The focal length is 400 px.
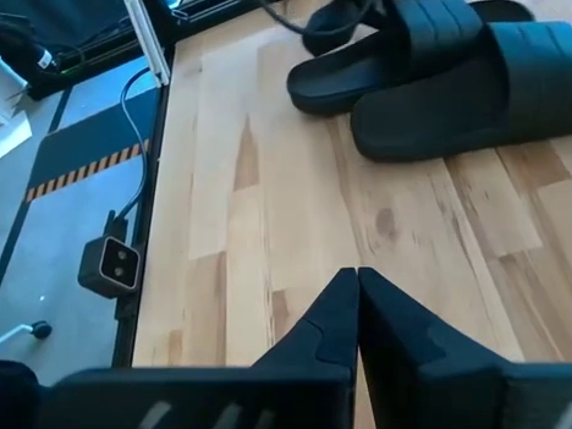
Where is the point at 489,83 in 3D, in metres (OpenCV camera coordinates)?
(0.181, -0.116, 0.336)

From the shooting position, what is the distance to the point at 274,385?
0.115 feet

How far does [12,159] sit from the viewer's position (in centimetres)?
245.7

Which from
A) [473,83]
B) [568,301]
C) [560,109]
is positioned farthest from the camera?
[473,83]

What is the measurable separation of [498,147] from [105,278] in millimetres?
368

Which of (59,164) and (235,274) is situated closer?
(235,274)

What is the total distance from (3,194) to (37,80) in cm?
192.9

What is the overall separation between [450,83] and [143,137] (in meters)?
0.389

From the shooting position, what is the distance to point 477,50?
34.9 cm

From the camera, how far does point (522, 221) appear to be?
292mm

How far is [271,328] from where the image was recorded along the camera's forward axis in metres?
0.328

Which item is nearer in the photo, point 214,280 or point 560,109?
point 560,109

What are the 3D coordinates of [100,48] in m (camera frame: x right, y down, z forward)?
(-0.314, -0.284, 0.707)

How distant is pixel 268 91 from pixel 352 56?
0.119m

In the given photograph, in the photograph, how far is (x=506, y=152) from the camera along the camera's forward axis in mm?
329

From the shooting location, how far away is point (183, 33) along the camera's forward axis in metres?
0.650

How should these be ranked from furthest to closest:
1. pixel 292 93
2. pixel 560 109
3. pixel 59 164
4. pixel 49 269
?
1. pixel 59 164
2. pixel 49 269
3. pixel 292 93
4. pixel 560 109

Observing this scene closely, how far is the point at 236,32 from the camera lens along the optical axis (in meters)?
0.604

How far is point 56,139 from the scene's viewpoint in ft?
7.827

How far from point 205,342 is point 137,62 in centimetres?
50.7

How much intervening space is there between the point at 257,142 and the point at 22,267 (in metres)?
1.845

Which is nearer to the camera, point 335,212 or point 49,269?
point 335,212

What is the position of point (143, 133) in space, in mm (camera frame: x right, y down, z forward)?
(-189, -108, 550)
